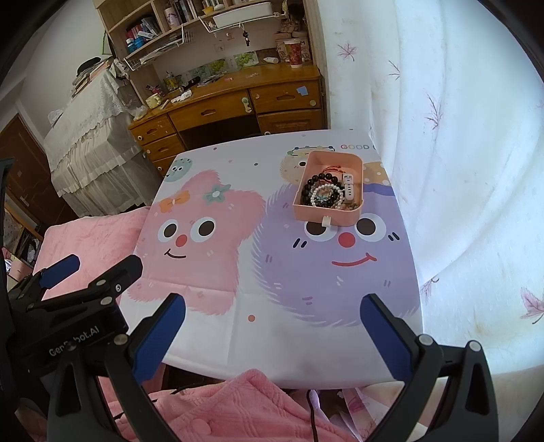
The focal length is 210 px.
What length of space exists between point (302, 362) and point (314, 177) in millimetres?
367

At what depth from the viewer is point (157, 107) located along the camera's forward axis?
3.202 ft

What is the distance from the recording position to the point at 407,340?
0.204ft

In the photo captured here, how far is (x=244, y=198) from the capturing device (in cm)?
49.0

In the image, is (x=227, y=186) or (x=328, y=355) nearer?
(x=328, y=355)

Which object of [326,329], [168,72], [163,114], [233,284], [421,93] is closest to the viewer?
[421,93]

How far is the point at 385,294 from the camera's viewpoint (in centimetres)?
31.2

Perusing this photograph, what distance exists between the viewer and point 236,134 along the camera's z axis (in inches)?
55.12

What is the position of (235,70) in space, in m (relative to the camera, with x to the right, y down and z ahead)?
(-0.254, -1.104, 1.064)

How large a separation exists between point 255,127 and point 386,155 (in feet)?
3.32

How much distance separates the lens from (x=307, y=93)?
2.668ft

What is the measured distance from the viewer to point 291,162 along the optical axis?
525mm

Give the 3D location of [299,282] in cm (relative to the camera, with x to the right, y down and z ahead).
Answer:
(4.6, 8.5, 35.9)

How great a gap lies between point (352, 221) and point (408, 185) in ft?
0.44

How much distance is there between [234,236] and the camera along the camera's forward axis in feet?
1.44

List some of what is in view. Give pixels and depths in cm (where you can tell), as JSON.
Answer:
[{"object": "pale pink watch", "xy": [349, 185], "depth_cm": 38.0}, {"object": "pearl bracelet", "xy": [332, 189]}, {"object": "white curtain", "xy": [459, 153]}, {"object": "pink tray", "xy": [308, 213], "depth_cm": 39.6}, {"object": "pink fleece blanket", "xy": [221, 408]}, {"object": "black bead bracelet", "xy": [311, 185]}]

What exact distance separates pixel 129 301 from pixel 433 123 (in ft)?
2.25

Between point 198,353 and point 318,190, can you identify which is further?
point 318,190
